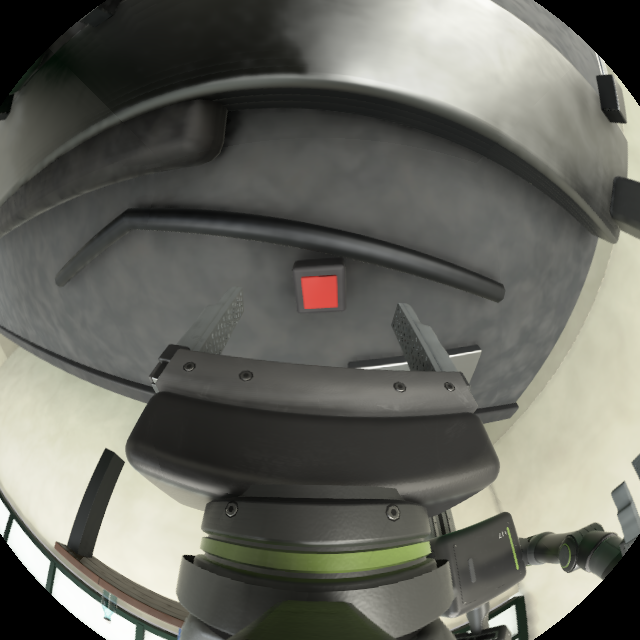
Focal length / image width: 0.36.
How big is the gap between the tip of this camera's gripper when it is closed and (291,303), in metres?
0.07

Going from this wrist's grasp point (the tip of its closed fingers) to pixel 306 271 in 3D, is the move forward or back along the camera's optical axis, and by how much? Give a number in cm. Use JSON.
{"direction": "forward", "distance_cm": 2.2}

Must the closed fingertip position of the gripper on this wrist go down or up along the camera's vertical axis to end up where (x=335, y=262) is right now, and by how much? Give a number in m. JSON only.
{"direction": "up", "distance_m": 0.039}

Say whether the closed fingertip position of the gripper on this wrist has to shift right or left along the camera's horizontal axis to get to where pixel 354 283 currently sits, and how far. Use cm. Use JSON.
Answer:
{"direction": "right", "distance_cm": 3.3}

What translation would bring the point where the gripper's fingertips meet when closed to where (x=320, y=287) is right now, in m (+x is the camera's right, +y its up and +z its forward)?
(0.000, 0.017, 0.026)

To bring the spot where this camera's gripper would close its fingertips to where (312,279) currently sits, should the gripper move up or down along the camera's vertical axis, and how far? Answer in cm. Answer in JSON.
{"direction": "up", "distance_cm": 2.3}

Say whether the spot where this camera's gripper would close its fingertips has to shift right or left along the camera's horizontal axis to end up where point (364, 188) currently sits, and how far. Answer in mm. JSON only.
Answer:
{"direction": "right", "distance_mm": 38}

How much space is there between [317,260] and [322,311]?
4.5cm

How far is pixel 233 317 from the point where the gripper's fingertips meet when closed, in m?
0.06

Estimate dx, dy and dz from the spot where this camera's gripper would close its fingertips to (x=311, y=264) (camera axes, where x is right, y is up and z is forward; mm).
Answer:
(-7, 37, 26)

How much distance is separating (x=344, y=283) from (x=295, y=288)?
0.136 ft

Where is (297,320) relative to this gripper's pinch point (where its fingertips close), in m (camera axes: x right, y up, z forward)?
(-0.023, -0.010, 0.077)

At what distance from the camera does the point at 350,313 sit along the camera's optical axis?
0.24 m

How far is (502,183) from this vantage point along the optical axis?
0.508ft

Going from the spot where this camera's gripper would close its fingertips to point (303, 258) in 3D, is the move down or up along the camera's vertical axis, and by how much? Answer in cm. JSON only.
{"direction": "up", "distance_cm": 4.6}

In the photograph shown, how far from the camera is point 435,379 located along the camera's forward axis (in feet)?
0.25

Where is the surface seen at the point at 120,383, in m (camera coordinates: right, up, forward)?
(-0.358, -0.114, 0.296)

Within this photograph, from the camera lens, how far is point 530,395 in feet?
3.67

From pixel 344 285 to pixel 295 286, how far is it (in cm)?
4.1

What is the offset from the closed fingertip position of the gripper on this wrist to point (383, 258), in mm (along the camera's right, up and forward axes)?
(52, 41, 18)
